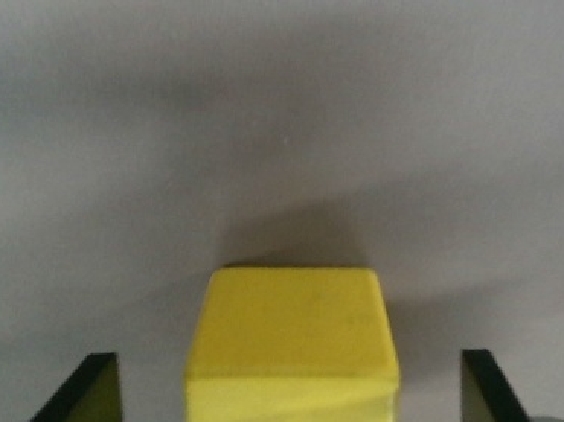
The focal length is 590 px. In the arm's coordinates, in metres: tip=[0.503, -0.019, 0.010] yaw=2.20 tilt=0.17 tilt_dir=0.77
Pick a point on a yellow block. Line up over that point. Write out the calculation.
Yellow block: pixel (290, 389)
Going straight down, the gripper lands at: (291, 363)
Gap right in the image ~ 0.002 m
Gap up in the image ~ 0.017 m (measured in the arm's xy plane; from this camera angle, the point appears below the landing spot)
Image right, in the arm's axes = (cos(yaw), sin(yaw)) = (cos(2.20), sin(2.20)) = (-0.589, 0.808)
Image up, in the arm's axes = (-sin(yaw), cos(yaw)) = (-0.808, -0.589)
Move = gap right * image right + gap up * image up = 0.002 * (-0.589, 0.808) + 0.017 * (-0.808, -0.589) = (-0.015, -0.008) m
New position = tip + move = (0.503, -0.019) + (-0.015, -0.008) = (0.488, -0.027) m
Length of the move = sqrt((-0.015)**2 + (-0.008)**2) = 0.017 m
Already lined up (within 0.02 m)? 0.017 < 0.02, so yes
